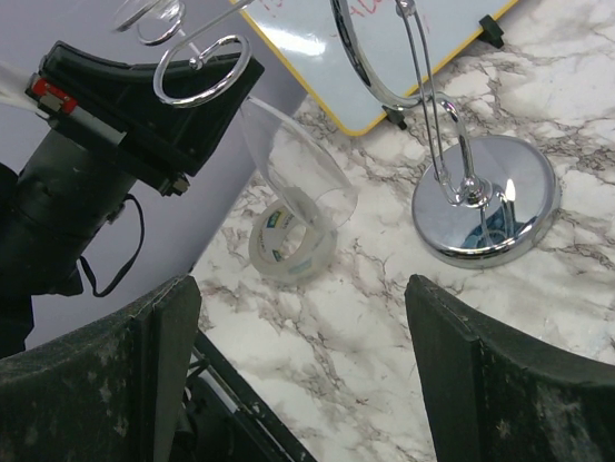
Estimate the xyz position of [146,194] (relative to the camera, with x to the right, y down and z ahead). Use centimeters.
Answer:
(-24.2, -5.5, 65.8)

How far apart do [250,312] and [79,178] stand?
360mm

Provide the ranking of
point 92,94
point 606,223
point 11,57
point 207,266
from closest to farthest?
1. point 92,94
2. point 606,223
3. point 11,57
4. point 207,266

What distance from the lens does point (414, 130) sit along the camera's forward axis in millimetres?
548

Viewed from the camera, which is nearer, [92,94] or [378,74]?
[92,94]

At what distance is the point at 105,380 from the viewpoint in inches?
3.36

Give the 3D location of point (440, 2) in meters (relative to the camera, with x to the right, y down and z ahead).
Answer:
(0.160, -0.273, 0.514)

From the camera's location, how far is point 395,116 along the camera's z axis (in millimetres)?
540

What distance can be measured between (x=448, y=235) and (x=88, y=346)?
1.318 feet

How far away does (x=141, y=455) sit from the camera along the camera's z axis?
4.01 inches

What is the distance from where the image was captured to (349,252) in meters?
0.528

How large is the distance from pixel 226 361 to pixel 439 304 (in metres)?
0.505

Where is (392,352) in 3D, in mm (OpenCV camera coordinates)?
(87, 124, 444)

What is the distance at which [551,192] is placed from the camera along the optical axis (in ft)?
1.318

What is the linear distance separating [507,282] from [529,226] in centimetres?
5.6

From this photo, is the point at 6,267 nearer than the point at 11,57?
Yes

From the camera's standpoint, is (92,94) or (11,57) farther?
(11,57)

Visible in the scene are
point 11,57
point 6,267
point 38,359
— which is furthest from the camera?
point 11,57

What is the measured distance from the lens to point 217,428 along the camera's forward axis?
49.3 cm

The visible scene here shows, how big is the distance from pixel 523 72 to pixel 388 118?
0.164 m

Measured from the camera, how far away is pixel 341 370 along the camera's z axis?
0.468 m

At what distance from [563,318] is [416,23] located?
1.196 ft

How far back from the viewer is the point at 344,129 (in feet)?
1.858
